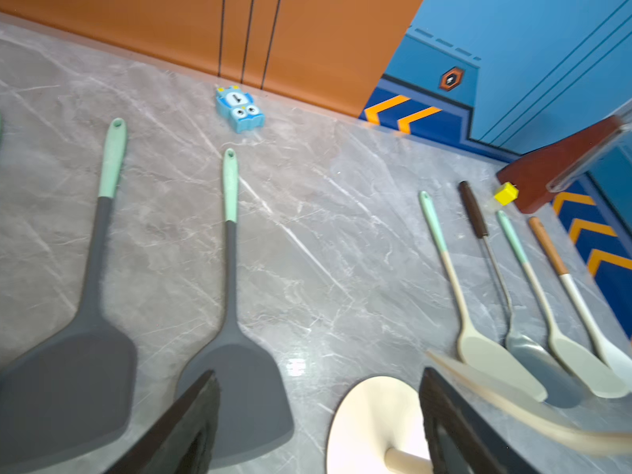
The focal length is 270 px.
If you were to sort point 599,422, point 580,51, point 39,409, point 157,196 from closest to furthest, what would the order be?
point 39,409 → point 157,196 → point 599,422 → point 580,51

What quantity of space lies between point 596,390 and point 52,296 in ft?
2.137

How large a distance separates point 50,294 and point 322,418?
0.876 feet

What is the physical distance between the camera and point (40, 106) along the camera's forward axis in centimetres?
30.5

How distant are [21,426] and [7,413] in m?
0.015

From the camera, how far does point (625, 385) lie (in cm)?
38.5

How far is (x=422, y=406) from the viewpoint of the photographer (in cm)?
9.7

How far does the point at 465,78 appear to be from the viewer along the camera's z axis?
49.5 cm

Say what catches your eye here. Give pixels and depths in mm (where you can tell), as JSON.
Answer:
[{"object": "blurred cream spatula", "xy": [526, 409]}, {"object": "dark grey spatula", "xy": [245, 390], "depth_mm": 234}]

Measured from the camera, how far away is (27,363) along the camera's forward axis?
0.676 ft

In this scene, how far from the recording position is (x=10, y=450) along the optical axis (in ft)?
0.556

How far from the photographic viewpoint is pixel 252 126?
398mm

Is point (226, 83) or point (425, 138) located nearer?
point (226, 83)

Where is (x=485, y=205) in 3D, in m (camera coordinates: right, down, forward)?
(0.354, -0.061, 0.543)

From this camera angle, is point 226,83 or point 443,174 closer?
point 226,83

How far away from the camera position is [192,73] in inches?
16.31

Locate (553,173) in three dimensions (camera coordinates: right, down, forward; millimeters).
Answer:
(483, -121, 526)

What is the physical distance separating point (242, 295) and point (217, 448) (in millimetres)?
127
